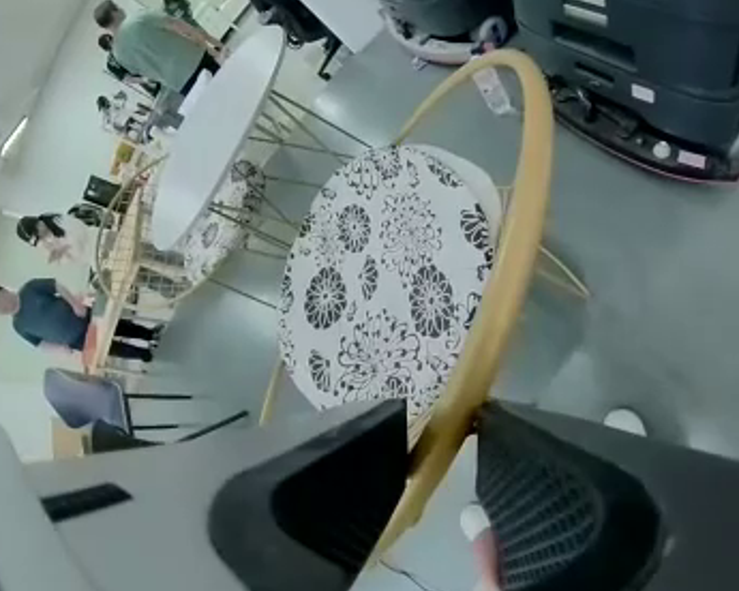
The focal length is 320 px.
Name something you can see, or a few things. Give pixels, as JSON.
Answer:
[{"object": "back rail", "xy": [513, 238]}]

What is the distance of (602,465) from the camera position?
0.056m

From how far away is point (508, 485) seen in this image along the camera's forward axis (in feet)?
0.311

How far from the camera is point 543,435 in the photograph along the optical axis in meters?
0.076

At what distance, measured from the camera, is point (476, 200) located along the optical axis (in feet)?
1.144

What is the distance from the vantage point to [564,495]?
65 millimetres

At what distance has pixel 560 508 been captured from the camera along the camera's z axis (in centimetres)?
6.7
